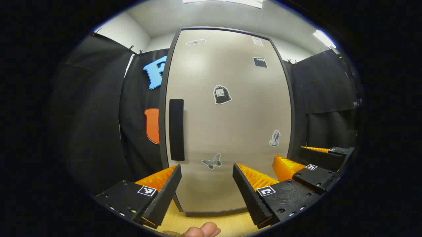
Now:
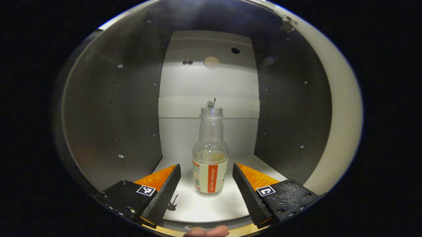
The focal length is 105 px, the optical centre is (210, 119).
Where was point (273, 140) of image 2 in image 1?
hidden
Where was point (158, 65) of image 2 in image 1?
hidden
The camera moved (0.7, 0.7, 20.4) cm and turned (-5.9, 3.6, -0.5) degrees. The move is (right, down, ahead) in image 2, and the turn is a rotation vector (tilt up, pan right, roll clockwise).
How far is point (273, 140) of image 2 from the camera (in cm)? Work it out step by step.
Same point in image 1: hidden, so can't triangulate
Depth by eye ≈ 27.0 cm
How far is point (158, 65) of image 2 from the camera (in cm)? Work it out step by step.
Same point in image 1: hidden, so can't triangulate
Depth by eye ≈ 27.3 cm
